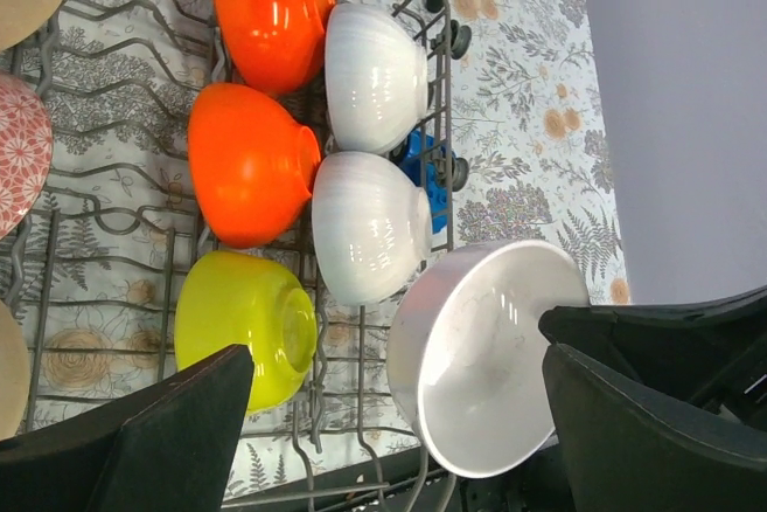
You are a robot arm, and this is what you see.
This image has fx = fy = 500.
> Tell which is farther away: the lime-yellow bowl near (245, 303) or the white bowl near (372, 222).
the white bowl
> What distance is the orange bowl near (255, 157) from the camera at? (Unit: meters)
0.306 m
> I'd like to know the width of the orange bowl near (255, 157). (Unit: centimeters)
7.7 cm
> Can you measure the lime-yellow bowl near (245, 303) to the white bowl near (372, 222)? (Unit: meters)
0.101 m
